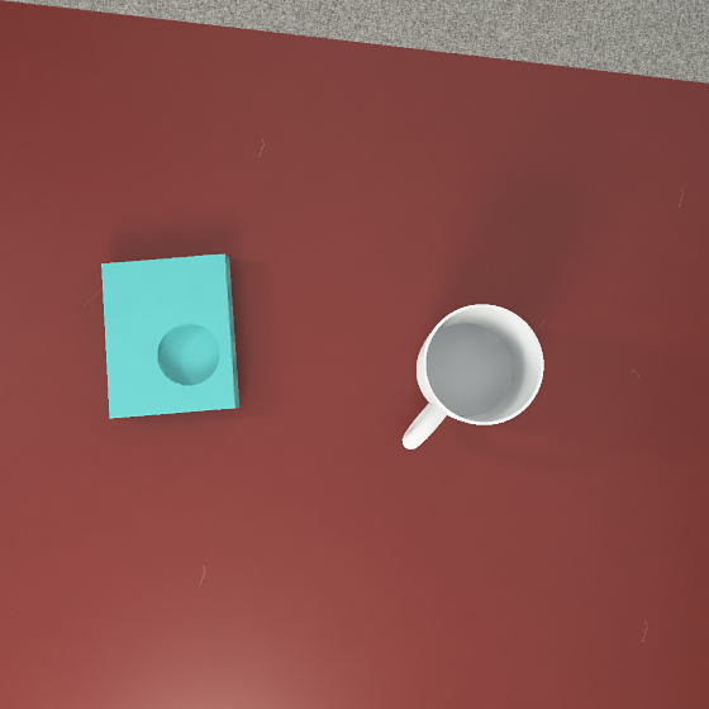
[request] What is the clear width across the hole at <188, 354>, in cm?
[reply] 4.3 centimetres
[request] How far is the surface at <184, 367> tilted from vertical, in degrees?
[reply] 90 degrees
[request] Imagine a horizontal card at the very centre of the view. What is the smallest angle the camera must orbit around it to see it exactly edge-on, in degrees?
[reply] 86 degrees
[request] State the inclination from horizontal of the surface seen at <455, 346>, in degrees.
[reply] 0 degrees
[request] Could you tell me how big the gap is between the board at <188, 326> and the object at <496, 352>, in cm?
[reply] 11.4 centimetres
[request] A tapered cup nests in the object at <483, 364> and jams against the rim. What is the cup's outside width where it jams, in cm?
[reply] 6.9 centimetres
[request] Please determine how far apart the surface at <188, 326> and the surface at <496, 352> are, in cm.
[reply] 21.5 centimetres
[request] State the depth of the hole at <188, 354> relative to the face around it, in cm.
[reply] 0.8 centimetres
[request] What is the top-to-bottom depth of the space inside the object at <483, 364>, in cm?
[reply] 5.9 centimetres
